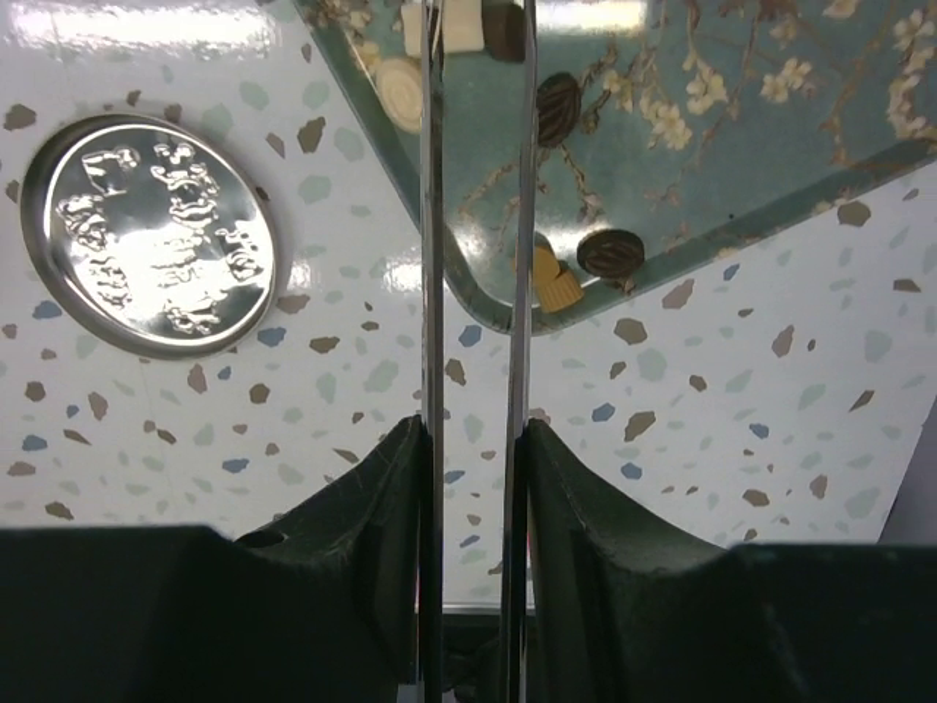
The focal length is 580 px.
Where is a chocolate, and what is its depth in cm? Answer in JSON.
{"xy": [558, 94], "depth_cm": 27.4}
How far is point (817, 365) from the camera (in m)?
0.356
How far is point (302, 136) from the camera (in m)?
0.302
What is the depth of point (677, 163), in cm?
30.1
